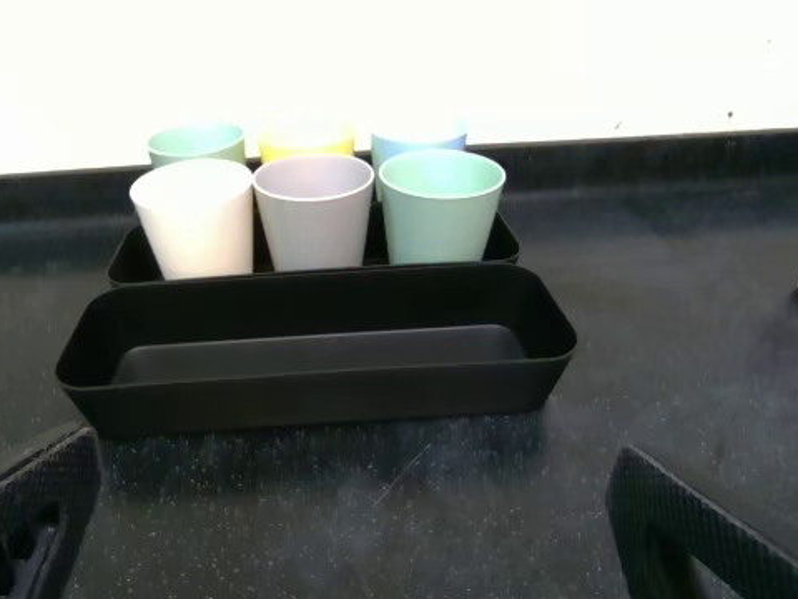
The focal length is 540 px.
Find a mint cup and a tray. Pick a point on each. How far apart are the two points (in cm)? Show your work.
Mint cup: at (421, 202), depth ~ 32.5 cm
Tray: at (373, 343), depth ~ 34.1 cm
Difference in the image plane ~ 9.1 cm
Depth difference = 34.1 - 32.5 = 1.6 cm
Distance = sqrt(difference in the image plane**2 + depth difference**2) = sqrt(9.1**2 + 1.6**2) = 9.2 cm
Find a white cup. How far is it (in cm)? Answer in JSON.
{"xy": [192, 185], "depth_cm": 38.1}
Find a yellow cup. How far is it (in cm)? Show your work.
Pixel: (306, 138)
Edges: (260, 145), (353, 135)
Apparent size = sqrt((353 - 260)**2 + (145 - 135)**2) = 94 px
True size ~ 7.9 cm
Distance = focal length * true size / apparent size = 540 * 7.9 / 94 = 45.4 cm
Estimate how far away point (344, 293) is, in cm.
33.2
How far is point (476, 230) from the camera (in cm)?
34.0
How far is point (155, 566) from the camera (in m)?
0.228
